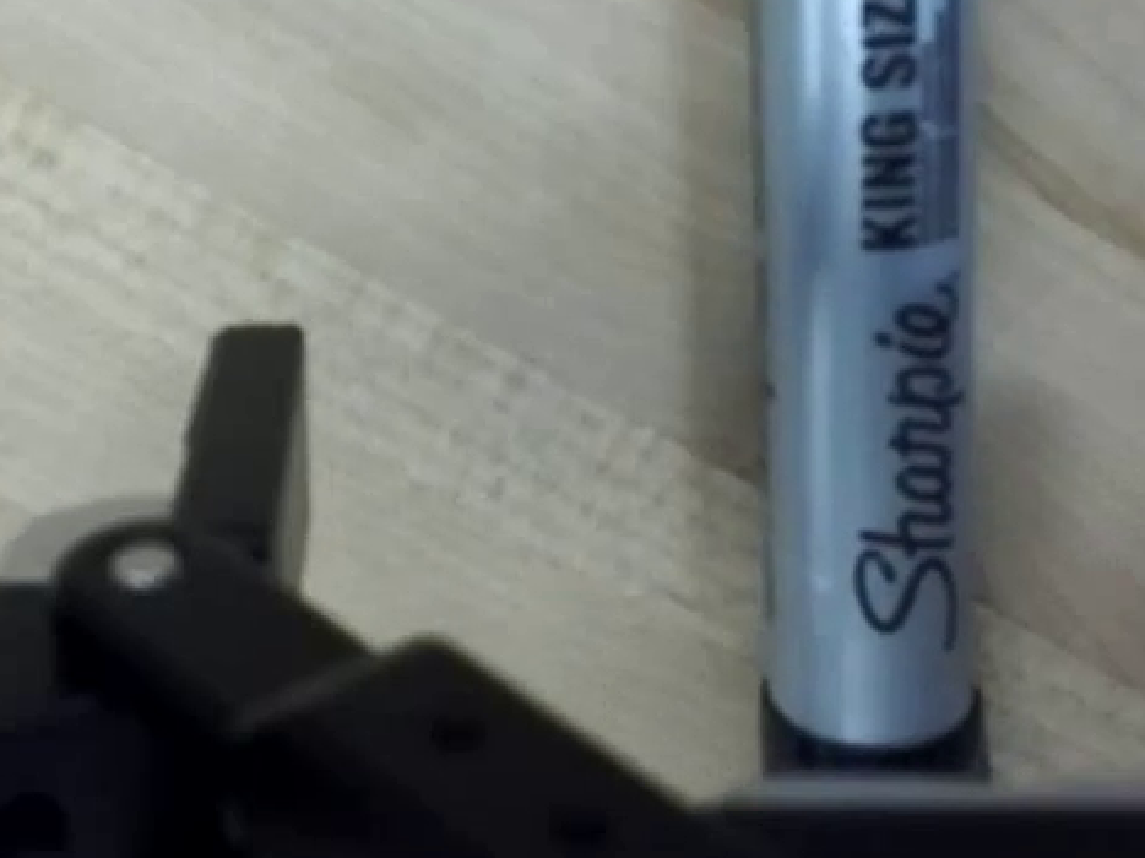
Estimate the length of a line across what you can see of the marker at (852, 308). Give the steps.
Physical size ≈ 1.9 cm
Endpoints: (767, 310), (970, 307)
Size in pixels = √((970 - 767)² + (310 - 307)²) = 203 px
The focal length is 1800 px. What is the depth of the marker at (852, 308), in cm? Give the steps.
Distance = focal length · physical size / size in pixels = 1800 · 1.9 / 203 = 16.8 cm
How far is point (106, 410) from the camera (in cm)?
19.2
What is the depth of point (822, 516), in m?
0.17
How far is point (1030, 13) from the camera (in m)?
0.18
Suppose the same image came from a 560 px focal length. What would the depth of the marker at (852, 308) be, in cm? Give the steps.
Distance = focal length · physical size / size in pixels = 560 · 1.9 / 203 = 5.2 cm
